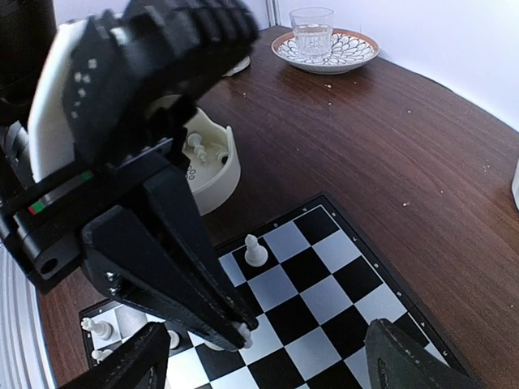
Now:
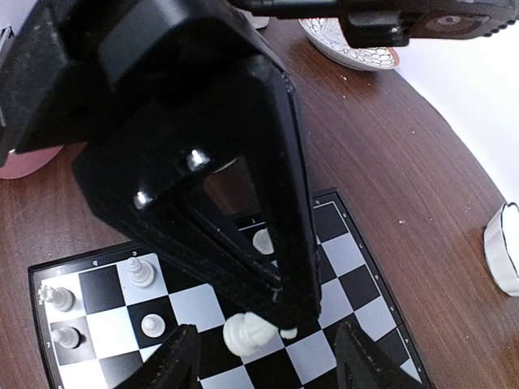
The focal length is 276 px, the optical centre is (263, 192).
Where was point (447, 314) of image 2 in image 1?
[478, 285]
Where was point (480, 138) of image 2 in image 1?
[485, 90]
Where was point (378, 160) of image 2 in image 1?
[371, 152]
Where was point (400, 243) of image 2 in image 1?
[406, 225]
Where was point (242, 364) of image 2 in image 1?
[245, 365]
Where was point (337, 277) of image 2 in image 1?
[331, 274]
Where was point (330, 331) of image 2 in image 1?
[329, 326]
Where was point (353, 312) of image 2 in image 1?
[353, 304]
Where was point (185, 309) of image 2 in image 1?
hidden
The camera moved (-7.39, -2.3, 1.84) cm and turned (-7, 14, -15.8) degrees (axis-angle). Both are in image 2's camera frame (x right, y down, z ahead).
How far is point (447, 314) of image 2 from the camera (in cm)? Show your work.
In image 1: (478, 285)
Lens distortion: too large to triangulate
Estimated depth ≈ 22.8 cm
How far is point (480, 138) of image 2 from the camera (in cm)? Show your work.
In image 1: (485, 90)
Lens distortion: too large to triangulate
Estimated depth ≈ 40.3 cm
